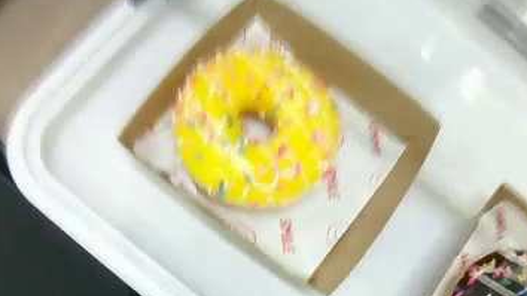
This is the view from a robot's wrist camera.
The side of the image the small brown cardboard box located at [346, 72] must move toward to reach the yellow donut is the left.
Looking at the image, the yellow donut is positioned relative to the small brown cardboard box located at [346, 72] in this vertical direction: down.
